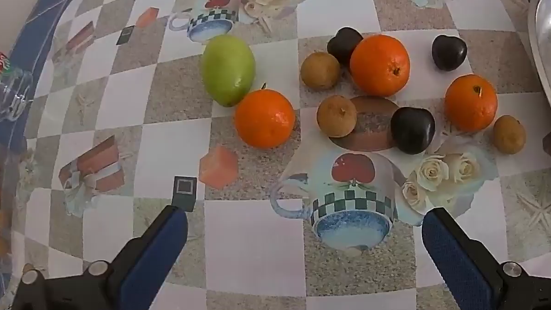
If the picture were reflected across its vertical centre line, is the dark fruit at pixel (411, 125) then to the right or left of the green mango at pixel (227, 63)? left
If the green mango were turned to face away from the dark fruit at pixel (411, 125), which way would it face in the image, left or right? left
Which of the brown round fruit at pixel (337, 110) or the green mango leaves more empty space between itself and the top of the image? the brown round fruit
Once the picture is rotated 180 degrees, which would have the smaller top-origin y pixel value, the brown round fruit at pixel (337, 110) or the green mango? the brown round fruit
